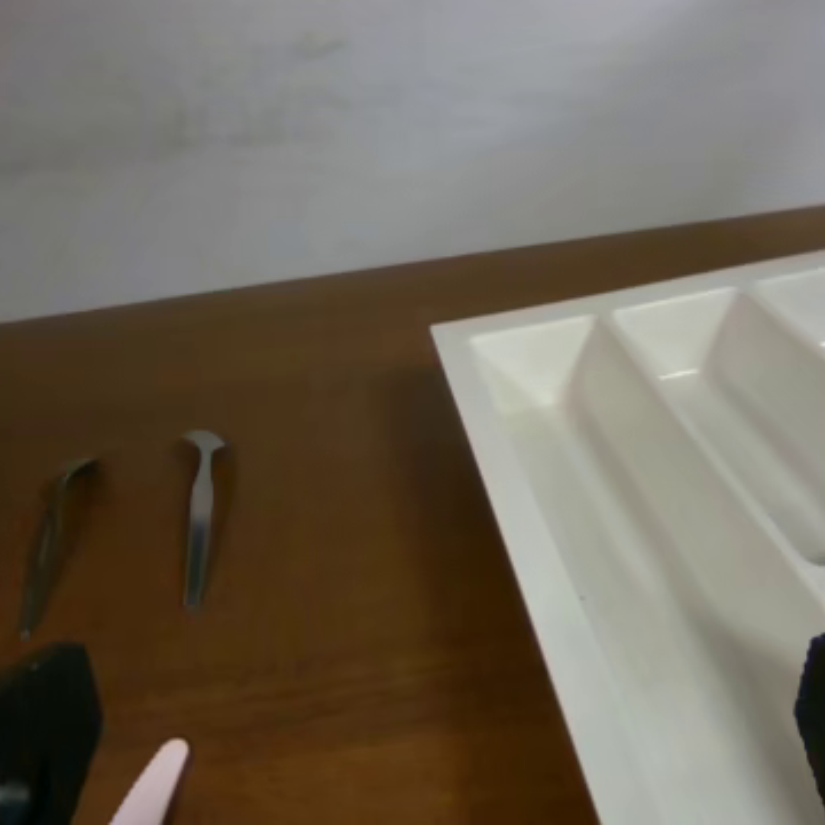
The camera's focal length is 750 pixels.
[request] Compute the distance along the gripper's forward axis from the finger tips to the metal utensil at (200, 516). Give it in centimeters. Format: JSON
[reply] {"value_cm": 24.2}
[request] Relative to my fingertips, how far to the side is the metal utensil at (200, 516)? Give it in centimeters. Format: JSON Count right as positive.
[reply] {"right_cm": -12.8}
